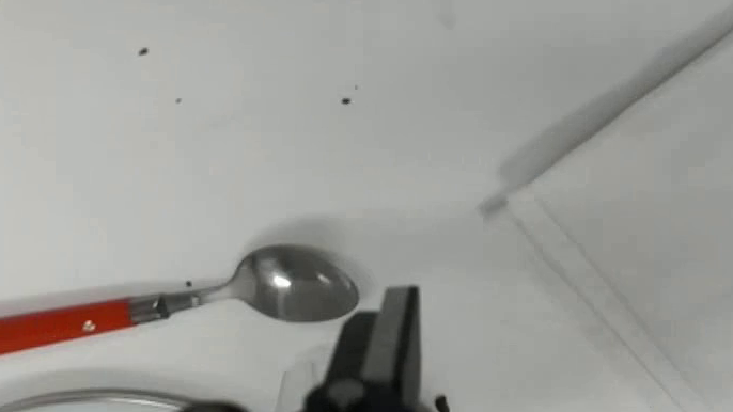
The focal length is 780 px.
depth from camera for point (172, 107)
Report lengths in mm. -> 342
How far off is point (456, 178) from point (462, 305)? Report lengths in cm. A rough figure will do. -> 7
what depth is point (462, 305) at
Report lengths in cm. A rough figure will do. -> 38
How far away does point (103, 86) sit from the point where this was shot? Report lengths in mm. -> 339
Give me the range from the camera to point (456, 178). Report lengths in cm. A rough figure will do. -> 35
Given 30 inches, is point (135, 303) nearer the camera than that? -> Yes
